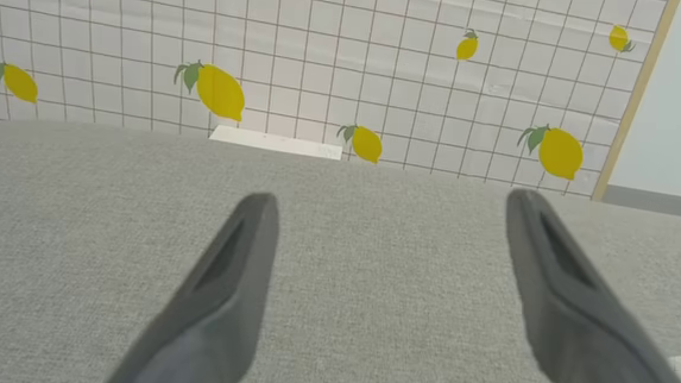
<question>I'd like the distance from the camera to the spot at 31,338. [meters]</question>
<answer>Depth: 0.280 meters.</answer>
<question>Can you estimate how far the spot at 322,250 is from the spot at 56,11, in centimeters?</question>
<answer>That's roughly 78.2 centimeters.</answer>
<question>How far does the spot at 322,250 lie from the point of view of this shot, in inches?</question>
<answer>14.3 inches.</answer>
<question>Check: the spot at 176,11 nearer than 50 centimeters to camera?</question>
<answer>No</answer>
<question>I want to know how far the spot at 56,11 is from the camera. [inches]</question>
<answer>The camera is 36.5 inches from the spot at 56,11.</answer>
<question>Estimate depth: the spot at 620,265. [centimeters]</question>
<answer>That's 38.9 centimeters.</answer>
